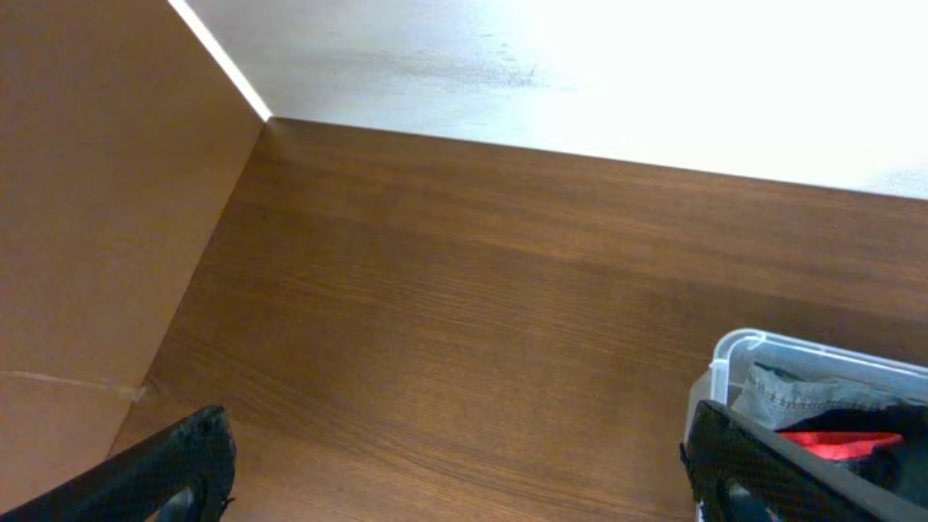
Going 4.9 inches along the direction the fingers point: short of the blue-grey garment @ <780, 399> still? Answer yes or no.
Yes

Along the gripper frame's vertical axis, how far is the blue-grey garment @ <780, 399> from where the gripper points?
Down 7.9 inches

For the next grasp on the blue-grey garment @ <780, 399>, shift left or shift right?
Right

